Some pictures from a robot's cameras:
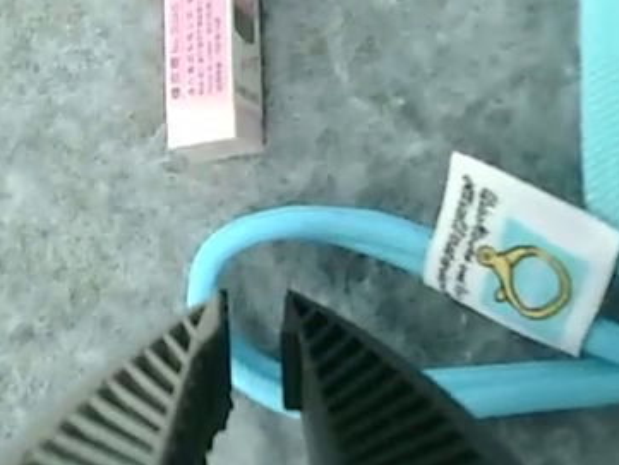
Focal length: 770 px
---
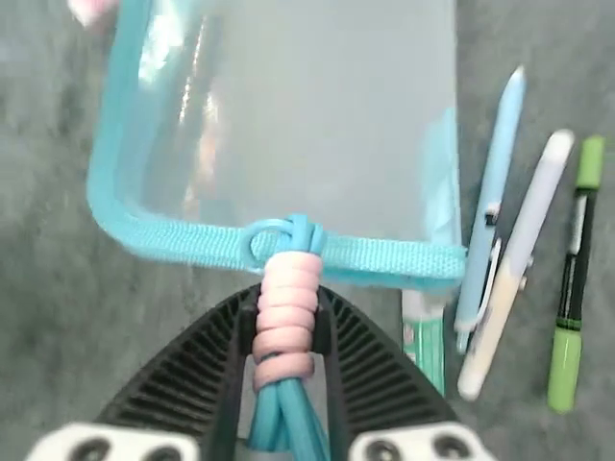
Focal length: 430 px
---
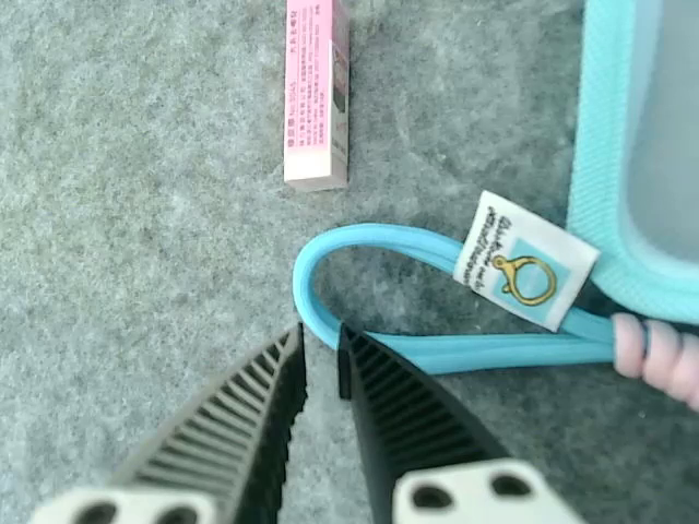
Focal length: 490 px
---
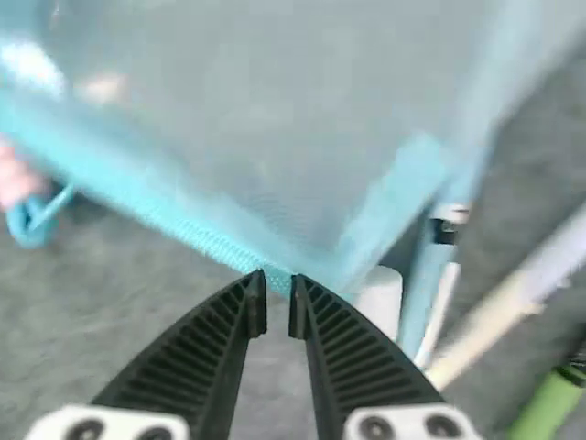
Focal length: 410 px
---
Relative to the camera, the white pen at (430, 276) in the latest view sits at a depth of fifteen centimetres.
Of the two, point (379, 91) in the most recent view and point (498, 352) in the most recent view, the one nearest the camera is point (379, 91) in the most recent view.
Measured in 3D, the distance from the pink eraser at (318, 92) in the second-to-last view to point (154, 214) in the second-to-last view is seven centimetres.
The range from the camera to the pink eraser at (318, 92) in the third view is fourteen centimetres.
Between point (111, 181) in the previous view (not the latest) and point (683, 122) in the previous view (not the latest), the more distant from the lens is point (111, 181) in the previous view (not the latest).
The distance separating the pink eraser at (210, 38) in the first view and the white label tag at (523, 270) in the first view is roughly seven centimetres.
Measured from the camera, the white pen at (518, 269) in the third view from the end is twenty-two centimetres away.
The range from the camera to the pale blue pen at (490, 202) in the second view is twenty-two centimetres.
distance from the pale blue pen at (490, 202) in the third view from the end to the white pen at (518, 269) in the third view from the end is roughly four centimetres
